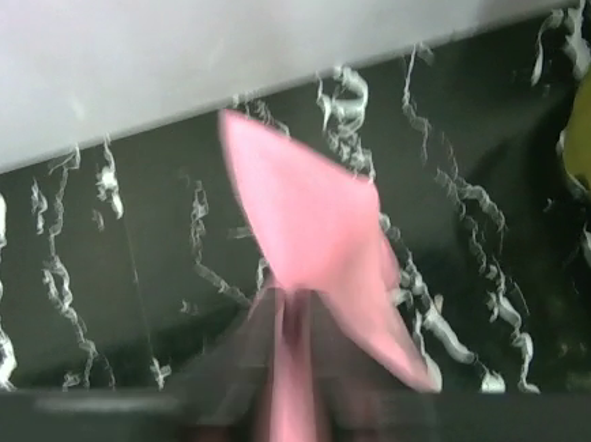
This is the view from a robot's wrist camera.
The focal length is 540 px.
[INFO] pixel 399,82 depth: 11 inches
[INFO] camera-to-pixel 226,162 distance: 11 inches
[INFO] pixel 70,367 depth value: 10 inches
